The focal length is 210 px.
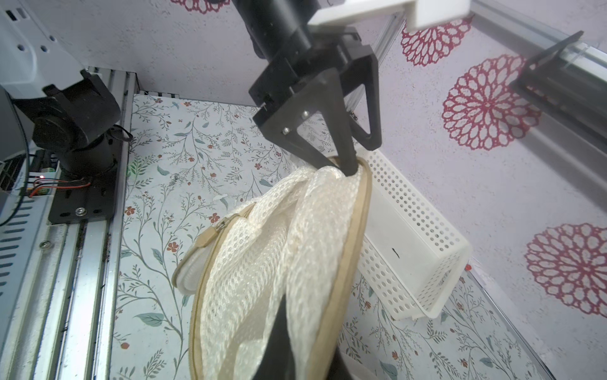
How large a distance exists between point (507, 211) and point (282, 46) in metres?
0.659

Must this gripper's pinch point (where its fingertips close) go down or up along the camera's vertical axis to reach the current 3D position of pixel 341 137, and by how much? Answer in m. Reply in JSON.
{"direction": "up", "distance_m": 0.082}

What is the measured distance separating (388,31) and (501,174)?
0.543 m

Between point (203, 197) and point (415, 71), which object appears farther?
point (415, 71)

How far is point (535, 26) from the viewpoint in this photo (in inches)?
17.13

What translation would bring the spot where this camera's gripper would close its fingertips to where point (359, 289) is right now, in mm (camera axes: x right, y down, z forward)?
(113, 136, 315)

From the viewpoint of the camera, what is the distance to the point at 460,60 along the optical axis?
0.578 meters

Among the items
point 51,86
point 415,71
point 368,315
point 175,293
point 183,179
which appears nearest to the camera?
point 51,86

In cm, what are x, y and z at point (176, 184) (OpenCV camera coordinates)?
(-24.1, -0.3, 40.8)

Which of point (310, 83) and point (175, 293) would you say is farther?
point (175, 293)

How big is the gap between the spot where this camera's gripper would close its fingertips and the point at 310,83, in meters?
0.114

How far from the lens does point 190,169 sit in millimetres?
441

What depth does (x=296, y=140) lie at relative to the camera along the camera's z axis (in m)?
0.162

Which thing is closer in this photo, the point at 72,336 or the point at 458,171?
the point at 72,336

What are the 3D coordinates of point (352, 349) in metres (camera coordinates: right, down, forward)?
(0.084, 0.245, 0.341)

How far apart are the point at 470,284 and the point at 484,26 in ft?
1.967

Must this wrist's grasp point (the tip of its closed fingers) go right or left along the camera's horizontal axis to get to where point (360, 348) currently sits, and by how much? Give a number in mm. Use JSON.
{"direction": "right", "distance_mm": 97}

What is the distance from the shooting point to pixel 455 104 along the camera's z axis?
0.596 m

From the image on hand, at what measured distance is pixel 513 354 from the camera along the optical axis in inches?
17.49

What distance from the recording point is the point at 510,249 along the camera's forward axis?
1.704 ft

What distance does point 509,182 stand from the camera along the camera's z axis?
51.2 cm

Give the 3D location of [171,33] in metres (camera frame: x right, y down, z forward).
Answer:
(-0.324, -0.355, 0.528)

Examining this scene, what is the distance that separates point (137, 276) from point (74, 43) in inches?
21.17

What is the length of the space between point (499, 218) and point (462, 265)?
21.5 centimetres

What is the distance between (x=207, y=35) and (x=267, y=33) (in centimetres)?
53.9

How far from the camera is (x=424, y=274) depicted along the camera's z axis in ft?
1.605

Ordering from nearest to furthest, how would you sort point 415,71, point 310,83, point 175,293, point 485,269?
1. point 310,83
2. point 175,293
3. point 485,269
4. point 415,71
